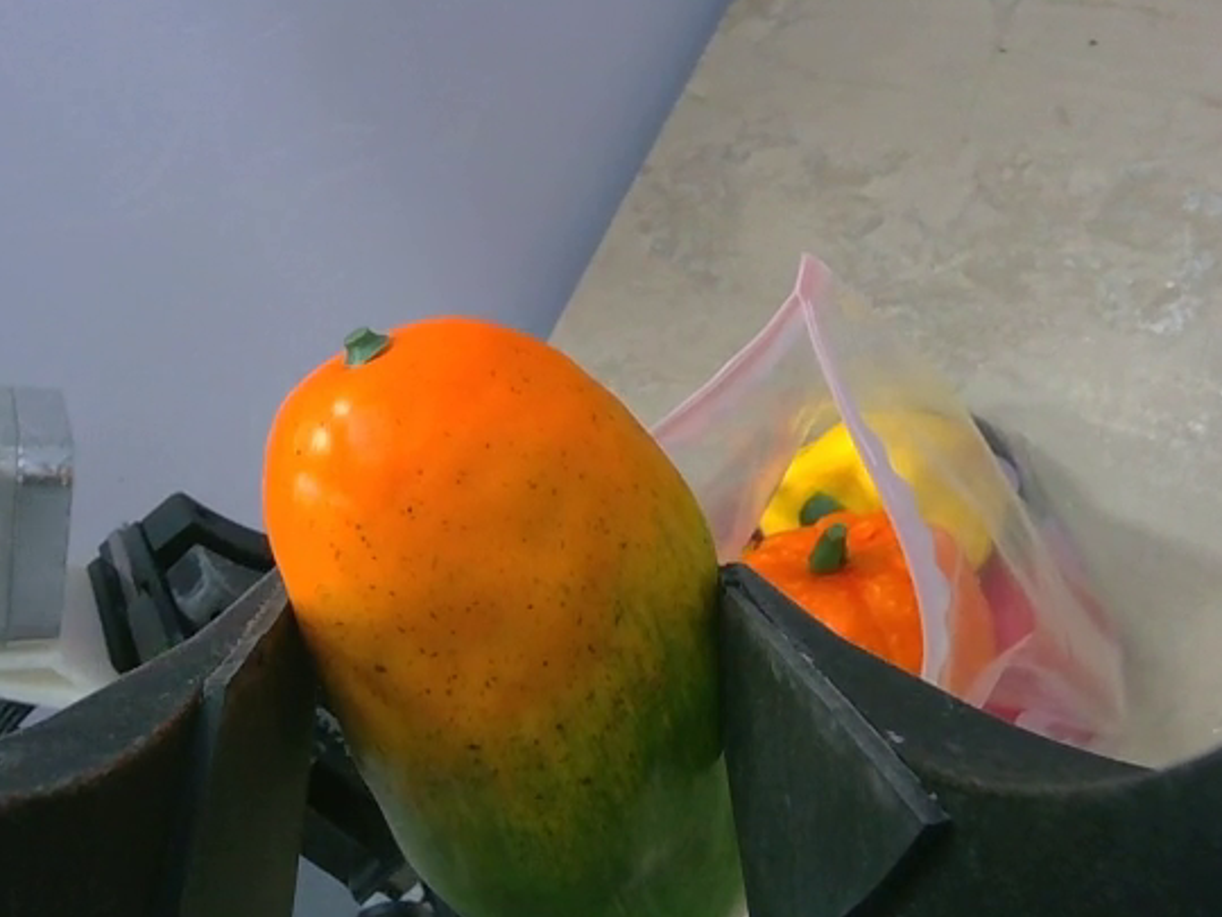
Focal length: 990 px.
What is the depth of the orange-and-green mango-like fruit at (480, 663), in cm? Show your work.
True size ≈ 5.2 cm
Edge pixels: (336, 716), (719, 576)
Apparent size = √((719 − 336)² + (716 − 576)²) = 408 px
Depth = focal length × true size ÷ apparent size = 990 × 5.2 ÷ 408 = 12.6 cm
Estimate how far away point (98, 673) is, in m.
0.211
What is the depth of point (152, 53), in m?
0.540
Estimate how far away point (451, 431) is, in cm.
11.8
